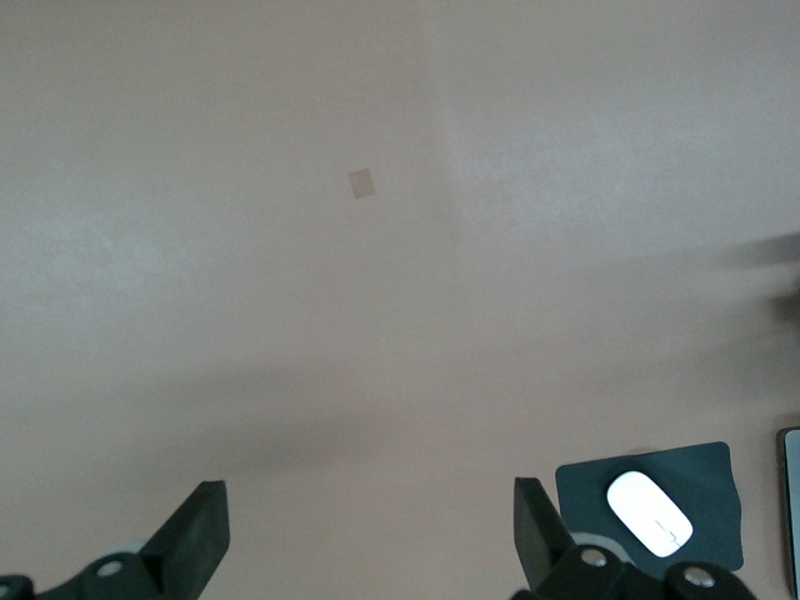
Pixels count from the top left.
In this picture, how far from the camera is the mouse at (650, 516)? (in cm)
54.4 cm
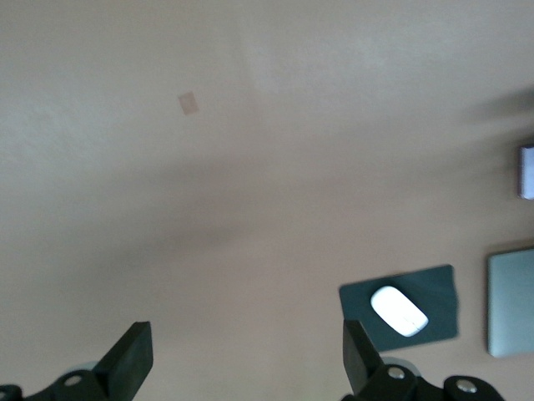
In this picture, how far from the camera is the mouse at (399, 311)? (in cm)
56.2 cm
